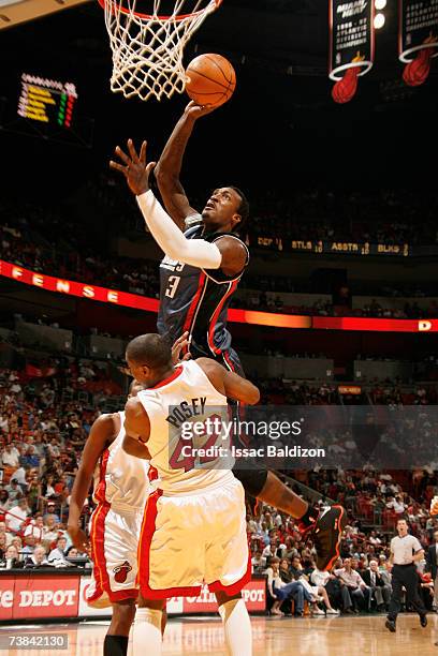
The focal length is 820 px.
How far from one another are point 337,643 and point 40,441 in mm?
8132

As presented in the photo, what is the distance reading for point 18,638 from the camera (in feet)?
26.3

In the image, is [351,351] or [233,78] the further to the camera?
[351,351]

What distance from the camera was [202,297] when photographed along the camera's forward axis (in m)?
4.58

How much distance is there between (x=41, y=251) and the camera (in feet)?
65.5

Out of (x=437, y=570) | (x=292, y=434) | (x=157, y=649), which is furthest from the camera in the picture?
(x=292, y=434)

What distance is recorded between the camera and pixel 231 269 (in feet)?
14.3

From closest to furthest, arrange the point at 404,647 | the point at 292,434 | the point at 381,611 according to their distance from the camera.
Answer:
the point at 404,647 → the point at 381,611 → the point at 292,434

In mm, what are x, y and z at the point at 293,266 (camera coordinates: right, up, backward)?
(2387, 1975, -26188)

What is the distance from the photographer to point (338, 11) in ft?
41.5

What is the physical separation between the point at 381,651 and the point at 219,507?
5.53 metres

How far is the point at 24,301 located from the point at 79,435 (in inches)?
208

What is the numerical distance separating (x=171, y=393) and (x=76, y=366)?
56.6 ft

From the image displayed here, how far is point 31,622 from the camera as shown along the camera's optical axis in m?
9.73

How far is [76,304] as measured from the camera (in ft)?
72.4

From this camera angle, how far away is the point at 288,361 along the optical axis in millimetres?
25828

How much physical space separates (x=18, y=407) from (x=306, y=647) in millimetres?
9701

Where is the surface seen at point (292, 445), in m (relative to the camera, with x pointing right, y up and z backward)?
(1.95, -3.12, -21.72)

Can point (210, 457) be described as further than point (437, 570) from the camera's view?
No

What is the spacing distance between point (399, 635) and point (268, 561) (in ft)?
8.92

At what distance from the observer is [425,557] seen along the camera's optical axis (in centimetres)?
1278

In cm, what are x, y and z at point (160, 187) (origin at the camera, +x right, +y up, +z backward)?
(-35, 85, -492)

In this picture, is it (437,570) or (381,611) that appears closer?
(437,570)
